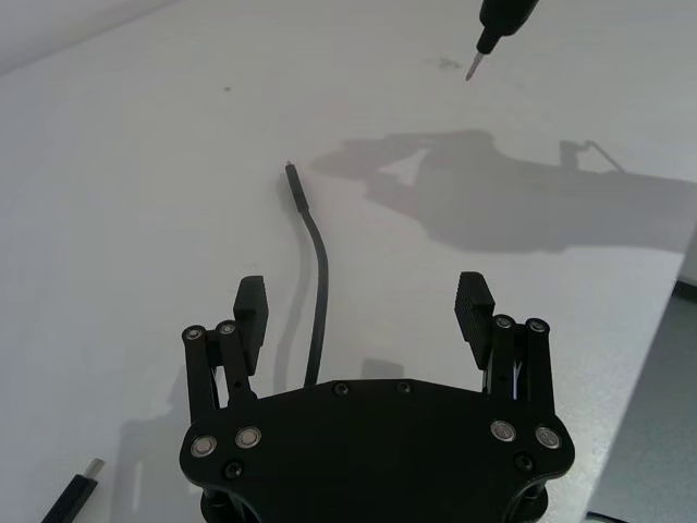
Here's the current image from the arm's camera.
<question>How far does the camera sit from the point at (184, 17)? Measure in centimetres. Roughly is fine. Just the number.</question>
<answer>46</answer>
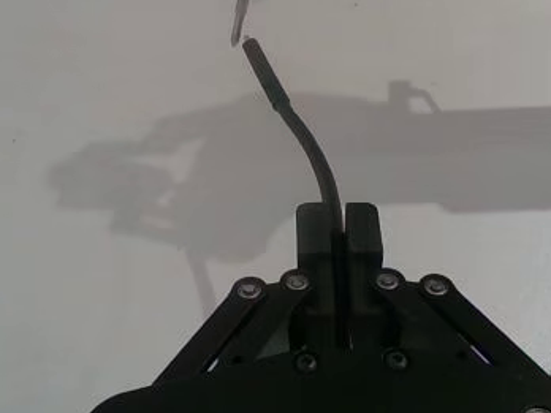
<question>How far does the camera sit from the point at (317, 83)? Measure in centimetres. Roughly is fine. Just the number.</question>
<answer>32</answer>
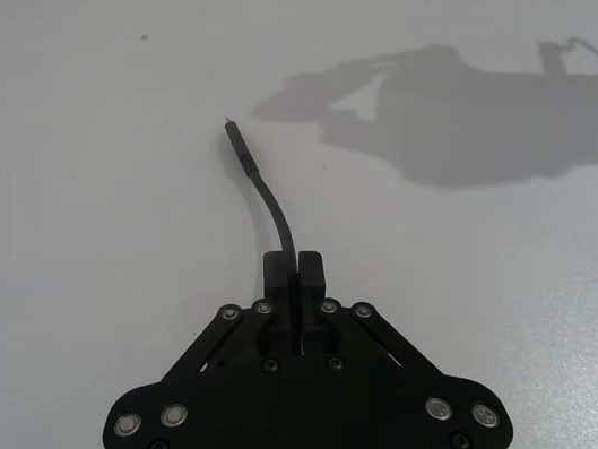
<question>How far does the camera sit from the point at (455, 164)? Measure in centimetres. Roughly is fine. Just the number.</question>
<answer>22</answer>
